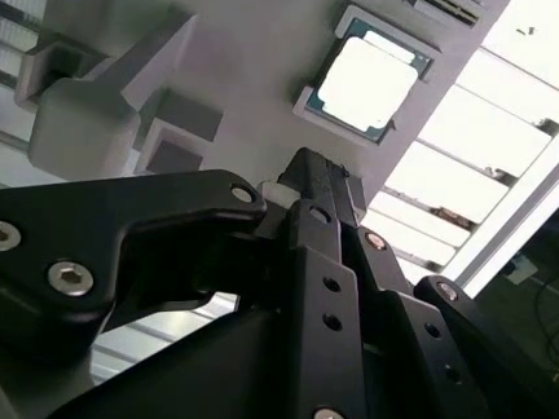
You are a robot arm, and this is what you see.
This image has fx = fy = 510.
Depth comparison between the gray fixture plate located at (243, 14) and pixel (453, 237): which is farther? pixel (453, 237)
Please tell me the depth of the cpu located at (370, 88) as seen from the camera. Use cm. about 27.2 centimeters
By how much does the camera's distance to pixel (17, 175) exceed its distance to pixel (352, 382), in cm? about 26.4 centimeters
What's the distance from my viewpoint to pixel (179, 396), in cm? about 6.7 centimeters
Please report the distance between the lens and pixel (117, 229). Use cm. about 8.3 centimeters
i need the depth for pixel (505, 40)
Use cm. about 27.7 centimeters
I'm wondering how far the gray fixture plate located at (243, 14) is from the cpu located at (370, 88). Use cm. about 7.8 centimeters
